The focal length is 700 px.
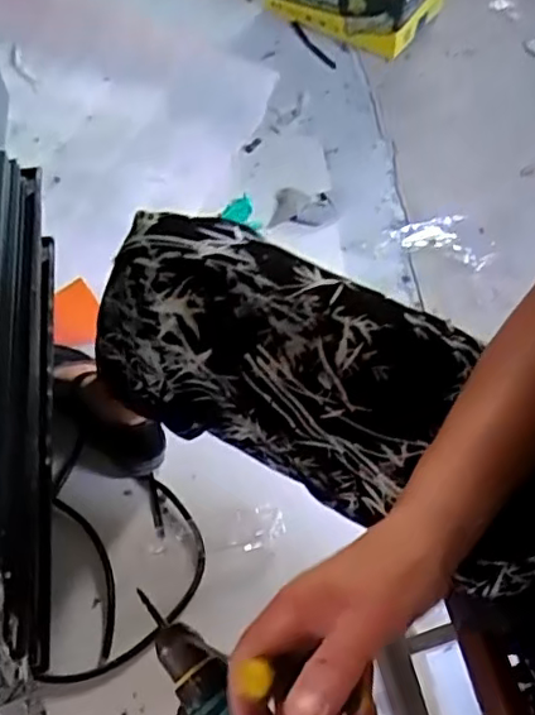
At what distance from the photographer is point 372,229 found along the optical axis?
1173mm

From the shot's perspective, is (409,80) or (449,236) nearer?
(449,236)

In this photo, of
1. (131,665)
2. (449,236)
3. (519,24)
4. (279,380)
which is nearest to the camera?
(279,380)

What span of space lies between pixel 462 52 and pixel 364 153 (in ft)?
1.149

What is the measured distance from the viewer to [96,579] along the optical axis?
858mm

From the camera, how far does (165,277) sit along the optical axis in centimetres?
48.1

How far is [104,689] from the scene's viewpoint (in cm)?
78.3

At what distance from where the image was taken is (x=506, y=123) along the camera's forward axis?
1331 mm

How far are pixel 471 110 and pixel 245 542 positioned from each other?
3.097 feet

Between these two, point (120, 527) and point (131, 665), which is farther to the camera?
point (120, 527)

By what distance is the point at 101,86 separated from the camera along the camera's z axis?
1.393 metres

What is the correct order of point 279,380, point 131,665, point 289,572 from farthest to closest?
point 289,572 > point 131,665 > point 279,380

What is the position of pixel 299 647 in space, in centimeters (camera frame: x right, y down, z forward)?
(1.6, 14.6, 34.5)

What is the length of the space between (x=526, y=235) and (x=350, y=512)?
771mm

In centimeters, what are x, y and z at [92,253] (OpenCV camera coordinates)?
(-31.0, -18.3, 127.2)

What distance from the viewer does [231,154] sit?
4.166ft

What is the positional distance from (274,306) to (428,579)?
0.214 meters

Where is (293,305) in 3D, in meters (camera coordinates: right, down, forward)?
(0.018, -0.035, 0.475)

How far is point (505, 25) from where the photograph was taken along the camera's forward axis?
59.07 inches

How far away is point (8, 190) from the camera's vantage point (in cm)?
86.2

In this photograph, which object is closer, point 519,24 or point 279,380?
point 279,380

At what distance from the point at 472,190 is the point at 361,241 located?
9.20 inches

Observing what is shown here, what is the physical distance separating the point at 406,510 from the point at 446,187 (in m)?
0.972
